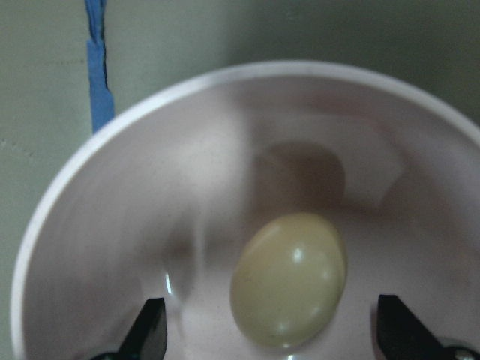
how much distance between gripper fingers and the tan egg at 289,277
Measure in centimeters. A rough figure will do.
That's about 3 centimeters.
